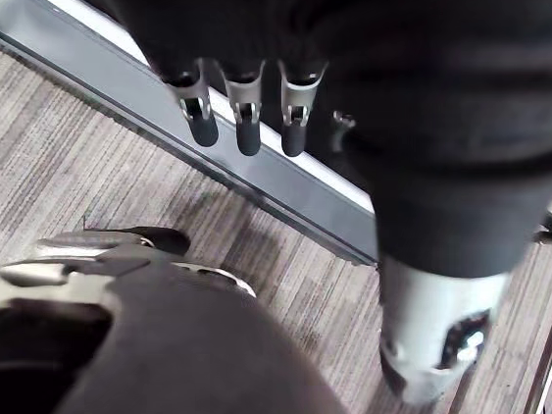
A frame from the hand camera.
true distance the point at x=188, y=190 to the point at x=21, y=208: 0.272 m
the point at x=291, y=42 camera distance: 0.075 m
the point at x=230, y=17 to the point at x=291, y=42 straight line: 0.016 m
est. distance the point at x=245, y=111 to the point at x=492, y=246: 0.132 m
